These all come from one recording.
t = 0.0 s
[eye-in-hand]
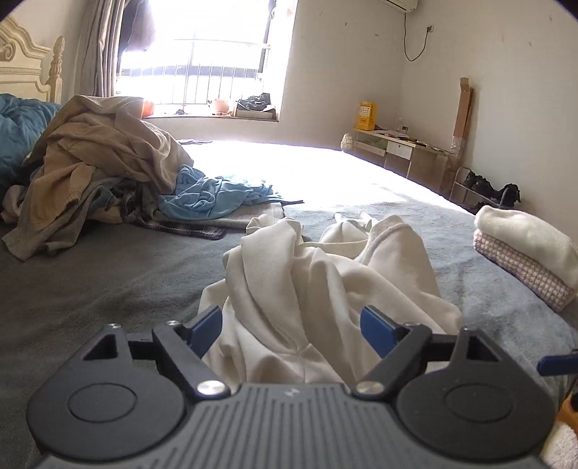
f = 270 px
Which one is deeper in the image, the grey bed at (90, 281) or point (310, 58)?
point (310, 58)

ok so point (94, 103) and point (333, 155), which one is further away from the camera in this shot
point (333, 155)

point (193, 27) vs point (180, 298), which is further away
point (193, 27)

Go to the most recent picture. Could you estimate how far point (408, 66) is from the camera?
about 2.12 m

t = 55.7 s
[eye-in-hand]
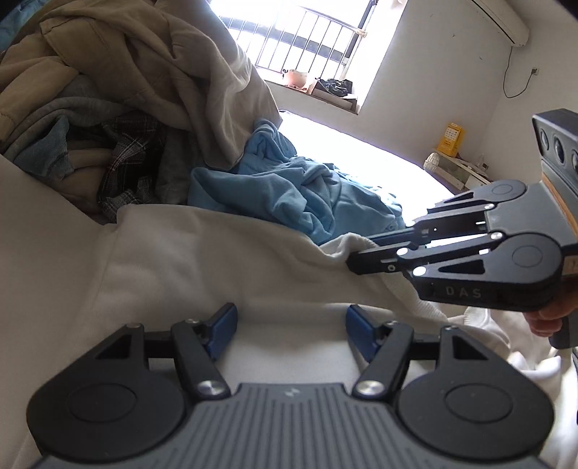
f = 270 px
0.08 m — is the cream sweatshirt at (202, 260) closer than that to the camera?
no

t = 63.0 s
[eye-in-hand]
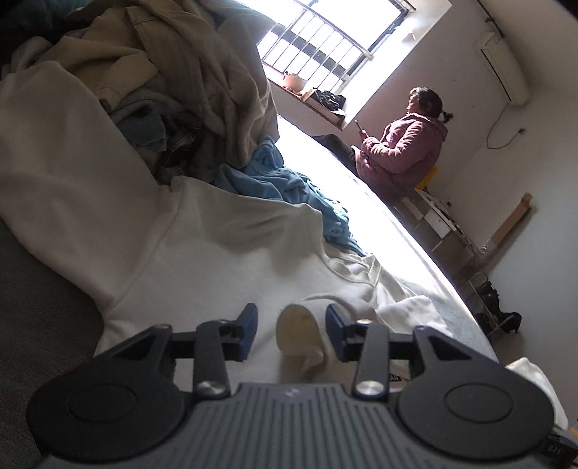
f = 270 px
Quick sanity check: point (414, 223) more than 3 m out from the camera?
no

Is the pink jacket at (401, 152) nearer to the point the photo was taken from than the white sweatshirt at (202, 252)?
no

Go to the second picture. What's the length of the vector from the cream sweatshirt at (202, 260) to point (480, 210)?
about 0.18 m

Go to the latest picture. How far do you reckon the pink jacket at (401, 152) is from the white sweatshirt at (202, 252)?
about 1.20 m

